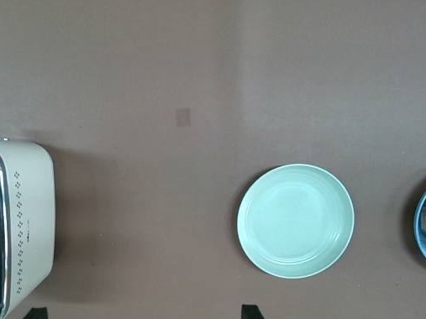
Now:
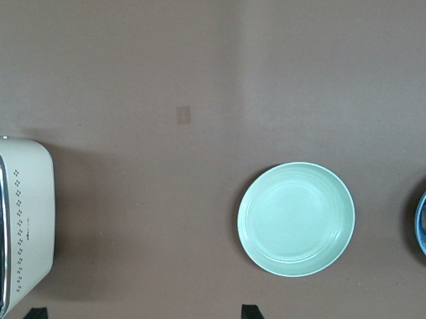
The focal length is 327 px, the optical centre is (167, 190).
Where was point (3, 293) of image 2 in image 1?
[4, 295]
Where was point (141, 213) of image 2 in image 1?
[141, 215]
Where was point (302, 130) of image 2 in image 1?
[302, 132]
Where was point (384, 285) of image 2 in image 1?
[384, 287]
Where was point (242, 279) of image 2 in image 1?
[242, 281]
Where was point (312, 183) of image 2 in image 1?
[311, 185]
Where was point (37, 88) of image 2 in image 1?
[37, 90]
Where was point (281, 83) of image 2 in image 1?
[281, 85]
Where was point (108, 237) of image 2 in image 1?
[108, 238]
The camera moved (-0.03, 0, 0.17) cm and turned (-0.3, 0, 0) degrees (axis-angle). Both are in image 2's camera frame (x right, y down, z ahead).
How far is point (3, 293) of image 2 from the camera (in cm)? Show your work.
Match in image 1: (4, 295)
Lens distortion: small
Without the rotation = (4, 295) rotated by (0.3, 0, 0) degrees = (4, 293)
Parallax in x = 4 - 3 = 1 px, too small to triangulate
Estimated depth ≈ 40.9 cm
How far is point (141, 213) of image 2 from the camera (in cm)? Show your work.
Match in image 1: (141, 215)
Lens distortion: small
Without the rotation = (141, 215) rotated by (0.3, 0, 0) degrees = (141, 213)
Parallax in x = 141 - 141 = 0 px, too small to triangulate
Estimated depth ≈ 57.5 cm
